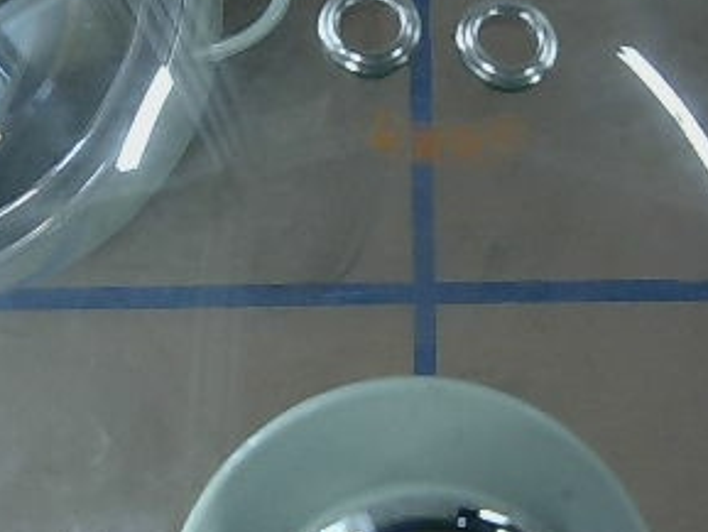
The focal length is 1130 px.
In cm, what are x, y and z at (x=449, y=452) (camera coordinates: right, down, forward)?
(1.3, 2.6, 16.1)

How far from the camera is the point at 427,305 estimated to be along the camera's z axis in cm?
40.3

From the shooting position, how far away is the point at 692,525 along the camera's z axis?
50.5cm

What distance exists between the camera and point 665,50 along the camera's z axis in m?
0.219

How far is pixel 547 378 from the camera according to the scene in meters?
0.501

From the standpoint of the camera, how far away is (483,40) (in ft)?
0.734

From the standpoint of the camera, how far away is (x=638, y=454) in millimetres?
508

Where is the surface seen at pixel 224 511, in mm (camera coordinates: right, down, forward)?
(-18, 34, 159)

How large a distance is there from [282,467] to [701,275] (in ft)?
1.222

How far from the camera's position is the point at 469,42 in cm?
22.4

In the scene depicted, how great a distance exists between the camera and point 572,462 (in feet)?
0.533

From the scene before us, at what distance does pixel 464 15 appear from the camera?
22.1cm

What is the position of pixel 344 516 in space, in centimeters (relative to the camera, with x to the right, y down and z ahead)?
(-0.1, 3.2, 14.7)

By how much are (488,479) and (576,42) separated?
0.099m
